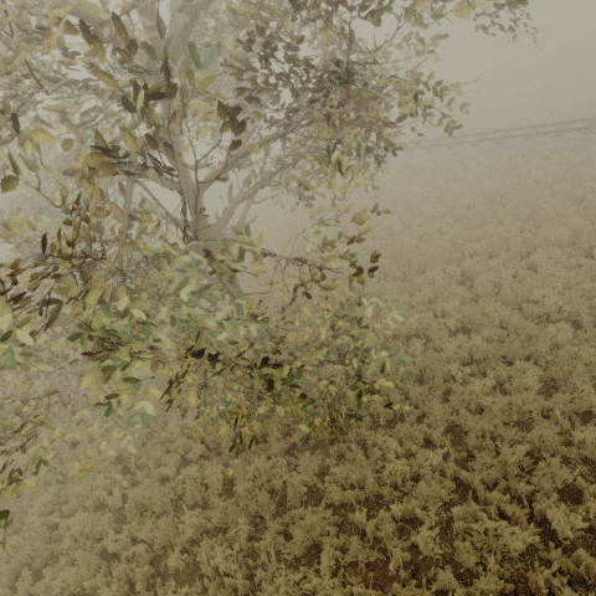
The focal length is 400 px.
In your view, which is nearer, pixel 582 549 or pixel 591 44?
pixel 582 549

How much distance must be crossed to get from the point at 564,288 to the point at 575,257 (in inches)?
52.6

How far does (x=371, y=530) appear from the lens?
6930mm

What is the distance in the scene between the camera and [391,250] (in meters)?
15.1

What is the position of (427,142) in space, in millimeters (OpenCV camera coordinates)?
(7988, -9811, 26349)

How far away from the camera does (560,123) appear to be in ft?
73.5

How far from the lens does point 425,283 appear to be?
43.6 ft

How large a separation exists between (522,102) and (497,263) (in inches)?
958

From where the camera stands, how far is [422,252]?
14957 millimetres

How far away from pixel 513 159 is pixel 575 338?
504 inches

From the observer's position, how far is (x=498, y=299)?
11.5 meters

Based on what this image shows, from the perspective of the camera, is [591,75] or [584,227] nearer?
[584,227]

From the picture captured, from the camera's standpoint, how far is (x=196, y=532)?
24.6ft

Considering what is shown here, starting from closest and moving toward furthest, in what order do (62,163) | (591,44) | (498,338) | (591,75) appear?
(62,163), (498,338), (591,75), (591,44)

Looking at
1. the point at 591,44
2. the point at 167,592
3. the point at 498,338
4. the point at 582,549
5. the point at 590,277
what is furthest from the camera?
the point at 591,44

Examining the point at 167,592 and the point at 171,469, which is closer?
the point at 167,592

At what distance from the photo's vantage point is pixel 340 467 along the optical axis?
7819 mm

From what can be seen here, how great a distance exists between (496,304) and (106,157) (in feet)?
33.8

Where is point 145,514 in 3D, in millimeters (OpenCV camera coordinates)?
(-3251, 4593, 8012)

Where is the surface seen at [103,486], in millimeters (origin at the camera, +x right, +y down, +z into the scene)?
(-4521, 4354, 8660)
